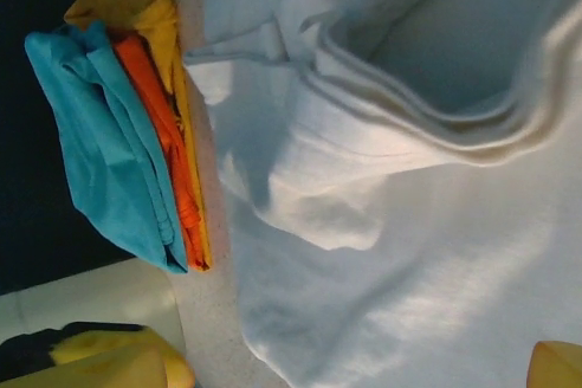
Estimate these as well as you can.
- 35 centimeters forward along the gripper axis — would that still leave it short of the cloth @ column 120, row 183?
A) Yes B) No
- B
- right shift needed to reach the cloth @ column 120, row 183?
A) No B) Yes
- A
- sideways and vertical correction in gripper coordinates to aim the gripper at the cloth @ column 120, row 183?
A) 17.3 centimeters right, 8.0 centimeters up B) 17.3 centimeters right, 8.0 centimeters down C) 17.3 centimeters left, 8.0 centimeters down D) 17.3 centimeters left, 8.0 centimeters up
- C
